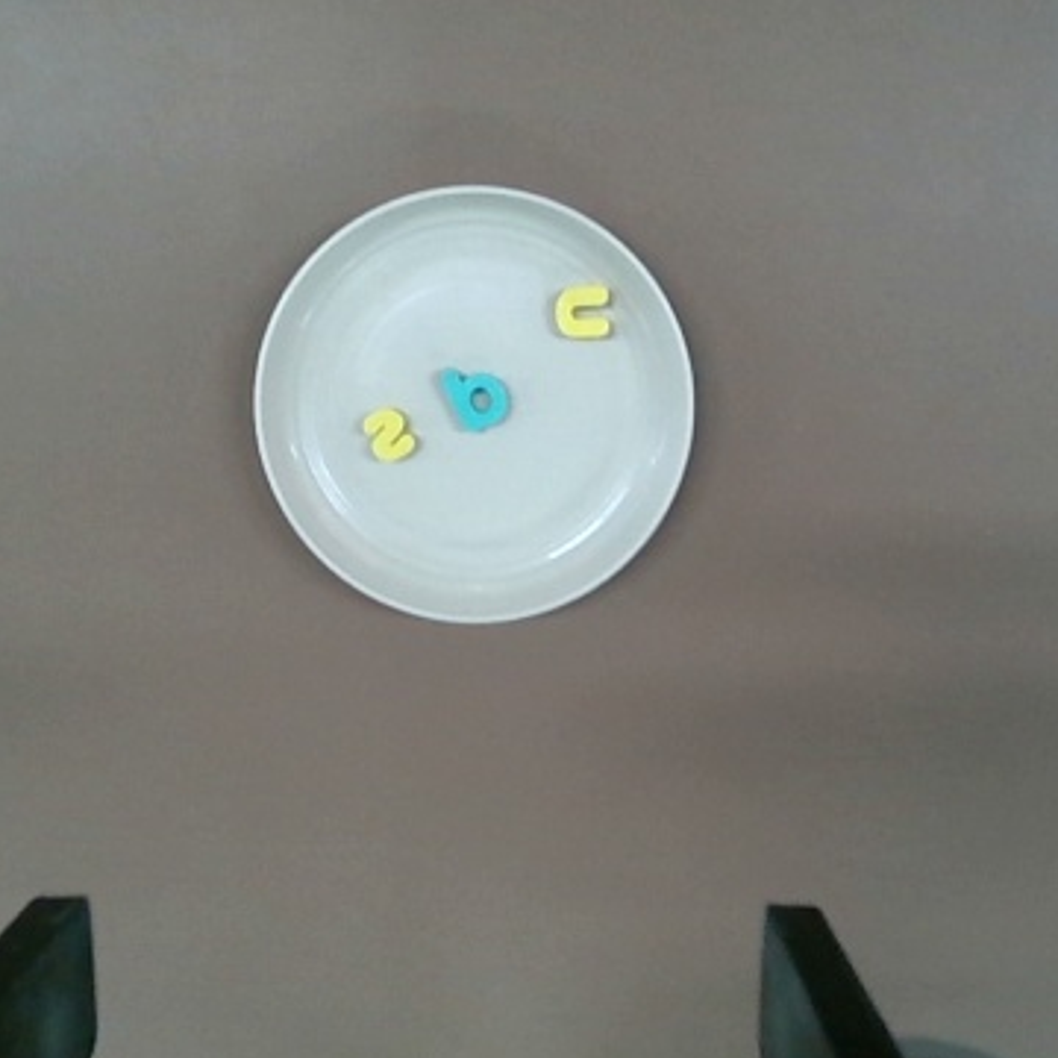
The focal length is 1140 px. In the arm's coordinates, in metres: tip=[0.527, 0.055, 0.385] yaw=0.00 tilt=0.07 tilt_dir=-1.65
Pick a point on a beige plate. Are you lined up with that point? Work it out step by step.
Beige plate: pixel (506, 527)
Going straight down, the gripper lands at: (486, 491)
Error right in the image ≈ 0.010 m
Error up in the image ≈ -0.018 m
Image right, in the arm's axes = (cos(yaw), sin(yaw)) = (cos(0.00), sin(0.00)) = (1.000, 0.000)
Image up, in the arm's axes = (-sin(yaw), cos(yaw)) = (0.000, 1.000)
Move = error right * image right + error up * image up = 0.010 * (1.000, 0.000) + (-0.018) * (0.000, 1.000) = (0.010, -0.018) m
New position = tip + move = (0.527, 0.055) + (0.010, -0.018) = (0.537, 0.037) m
Distance to move = sqrt(0.010^2 + (-0.018)^2) = 0.021 m
Lined up (within 0.02 m)? 0.021 >= 0.02, so no
